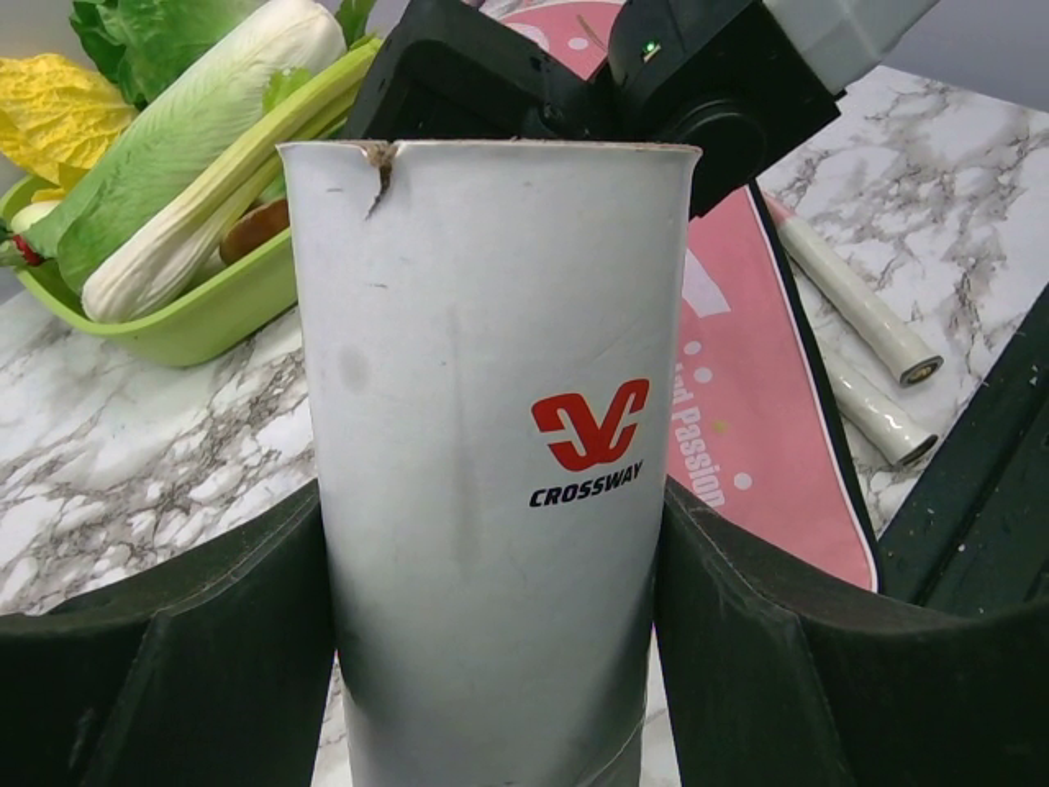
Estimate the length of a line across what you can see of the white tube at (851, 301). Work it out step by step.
Actual size ≈ 16.5 cm
Edge pixels: (775, 224), (926, 376)
Size in the image = √((926 - 775)² + (376 - 224)²) = 214 px
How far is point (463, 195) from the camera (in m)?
0.08
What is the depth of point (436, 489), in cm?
9.0
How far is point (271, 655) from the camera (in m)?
0.09
